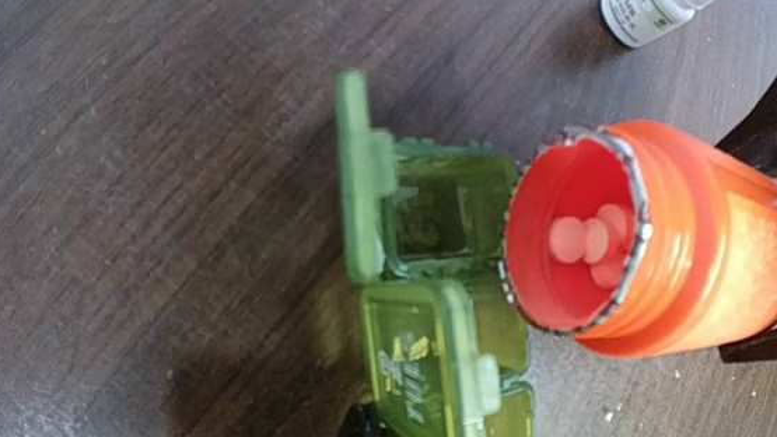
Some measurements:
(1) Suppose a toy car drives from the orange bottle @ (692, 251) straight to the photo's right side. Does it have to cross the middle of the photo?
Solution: no
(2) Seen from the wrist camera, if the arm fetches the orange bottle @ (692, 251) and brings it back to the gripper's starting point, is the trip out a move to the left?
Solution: no
